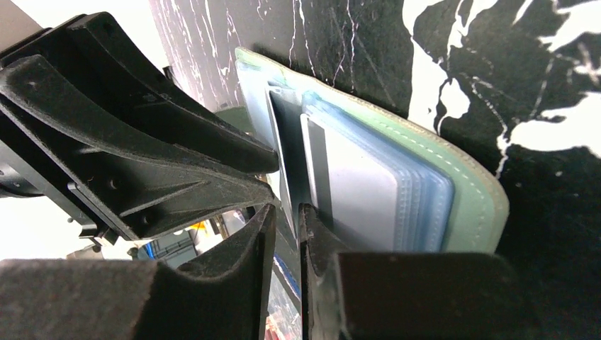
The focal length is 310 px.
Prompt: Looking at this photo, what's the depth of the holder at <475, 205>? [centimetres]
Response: Around 7.0 cm.

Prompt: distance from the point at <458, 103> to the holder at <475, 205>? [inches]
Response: roughly 0.9 in

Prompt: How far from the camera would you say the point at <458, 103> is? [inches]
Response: Maybe 2.7 in.

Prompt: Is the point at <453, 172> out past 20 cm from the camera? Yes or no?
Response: No.

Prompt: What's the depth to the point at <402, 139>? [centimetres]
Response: Maybe 8.7 cm.

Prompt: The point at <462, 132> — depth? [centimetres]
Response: Its depth is about 7.1 cm.

